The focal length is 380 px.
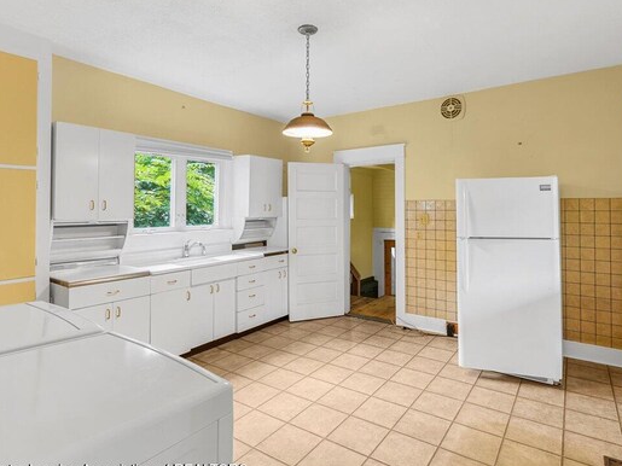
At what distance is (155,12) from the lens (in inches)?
99.6

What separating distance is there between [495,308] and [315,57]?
8.37 feet

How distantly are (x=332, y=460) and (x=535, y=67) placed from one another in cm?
359

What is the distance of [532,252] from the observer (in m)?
2.87

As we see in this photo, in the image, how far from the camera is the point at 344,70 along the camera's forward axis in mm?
3461

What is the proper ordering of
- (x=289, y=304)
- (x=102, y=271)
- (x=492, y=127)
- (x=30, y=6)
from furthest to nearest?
(x=289, y=304)
(x=492, y=127)
(x=102, y=271)
(x=30, y=6)

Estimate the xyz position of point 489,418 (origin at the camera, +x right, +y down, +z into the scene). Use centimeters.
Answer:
(122, 126, 250)

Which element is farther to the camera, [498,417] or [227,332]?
[227,332]

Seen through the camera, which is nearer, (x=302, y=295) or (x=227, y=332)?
(x=227, y=332)

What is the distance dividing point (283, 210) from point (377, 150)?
1.46 m

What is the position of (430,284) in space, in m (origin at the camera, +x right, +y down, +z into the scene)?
(1.38, 0.59, 4.27)

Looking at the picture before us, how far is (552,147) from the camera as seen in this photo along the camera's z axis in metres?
3.54

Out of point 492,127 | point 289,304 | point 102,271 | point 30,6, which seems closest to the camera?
point 30,6

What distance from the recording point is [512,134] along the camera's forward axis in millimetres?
3739

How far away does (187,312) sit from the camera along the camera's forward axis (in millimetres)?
3622

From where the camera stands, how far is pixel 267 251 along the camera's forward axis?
14.9 ft

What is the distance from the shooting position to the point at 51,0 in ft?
7.94

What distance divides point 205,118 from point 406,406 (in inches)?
143

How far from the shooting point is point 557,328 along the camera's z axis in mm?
2802

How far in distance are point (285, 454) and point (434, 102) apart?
377 cm

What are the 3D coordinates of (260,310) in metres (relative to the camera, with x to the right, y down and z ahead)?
(-0.58, 0.90, 4.38)

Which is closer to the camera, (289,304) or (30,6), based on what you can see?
(30,6)

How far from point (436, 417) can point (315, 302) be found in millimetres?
2459
